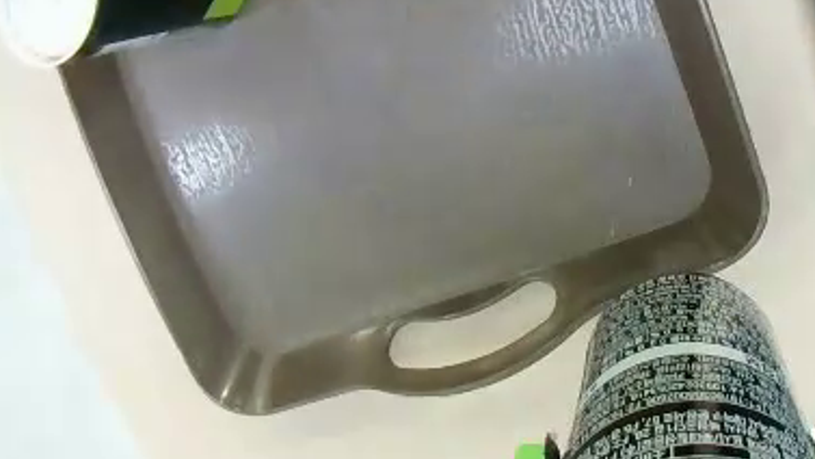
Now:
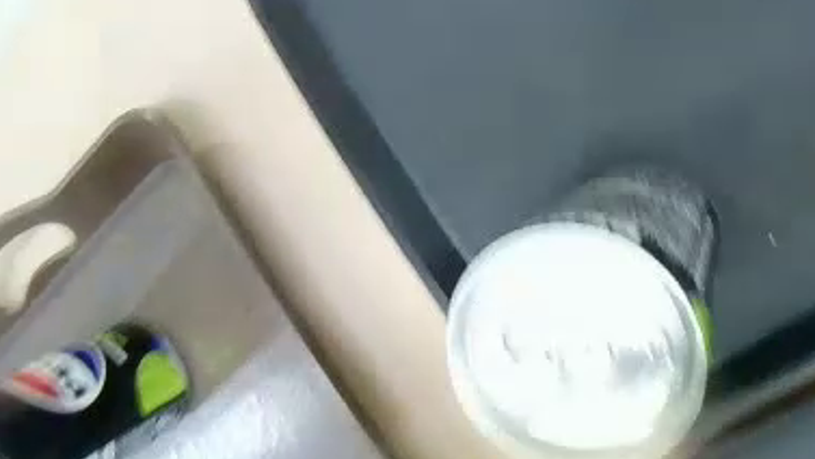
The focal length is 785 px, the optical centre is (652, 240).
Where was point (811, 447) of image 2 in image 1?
out of view
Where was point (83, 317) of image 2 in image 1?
out of view
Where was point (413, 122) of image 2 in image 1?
out of view
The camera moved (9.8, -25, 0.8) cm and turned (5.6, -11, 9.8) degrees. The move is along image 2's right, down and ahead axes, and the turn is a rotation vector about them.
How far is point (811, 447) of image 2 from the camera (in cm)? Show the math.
Match in image 1: out of view, so can't triangulate
Depth by eye ≈ 28.3 cm
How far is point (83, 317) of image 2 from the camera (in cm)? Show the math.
Match in image 1: out of view, so can't triangulate
Depth by eye ≈ 30.2 cm
